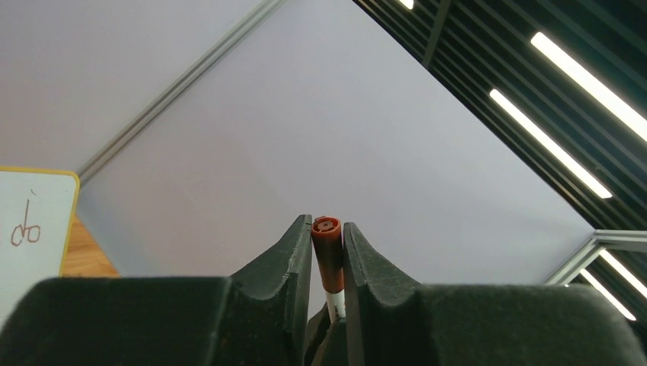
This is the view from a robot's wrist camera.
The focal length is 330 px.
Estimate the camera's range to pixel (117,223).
90.5 centimeters
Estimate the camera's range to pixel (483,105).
274.9 centimeters
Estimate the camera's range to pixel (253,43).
90.6 centimeters
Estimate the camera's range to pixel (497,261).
76.3 centimeters
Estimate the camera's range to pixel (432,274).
78.1 centimeters
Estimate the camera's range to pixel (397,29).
307.3 centimeters
